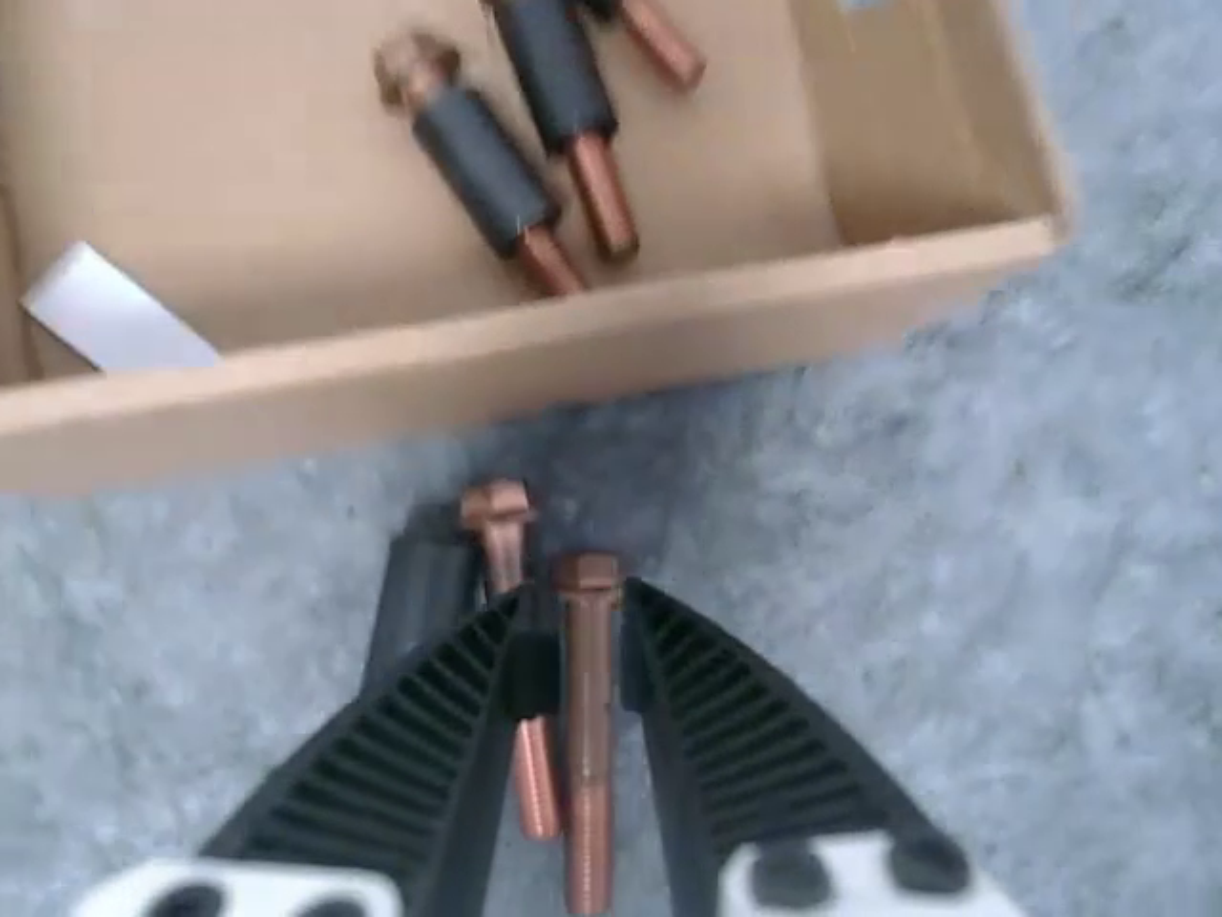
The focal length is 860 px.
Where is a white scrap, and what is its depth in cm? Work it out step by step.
Position in the image: (115, 316)
Endpoints: (92, 363), (148, 293)
Size in pixels = √((148 − 92)² + (363 − 293)²) = 90 px
Actual size ≈ 1.8 cm
Depth = focal length × actual size / size in pixels = 860 × 1.8 / 90 = 17.2 cm
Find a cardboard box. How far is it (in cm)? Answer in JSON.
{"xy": [575, 352], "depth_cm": 13.8}
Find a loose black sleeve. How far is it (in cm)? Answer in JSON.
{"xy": [422, 583], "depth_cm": 16.9}
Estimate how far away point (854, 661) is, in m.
0.194
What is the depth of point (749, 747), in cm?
8.7
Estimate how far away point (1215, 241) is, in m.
0.219
